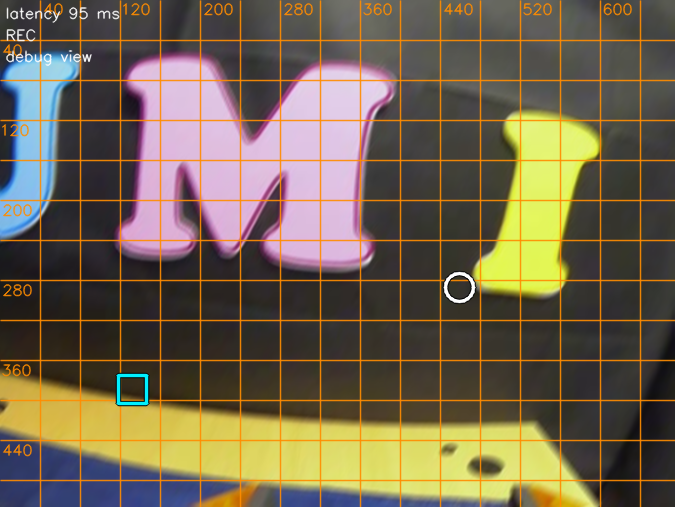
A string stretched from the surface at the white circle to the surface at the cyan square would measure fifty-two centimetres.
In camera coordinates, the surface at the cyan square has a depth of sixty-four centimetres.
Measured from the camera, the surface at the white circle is sixty-three centimetres away.
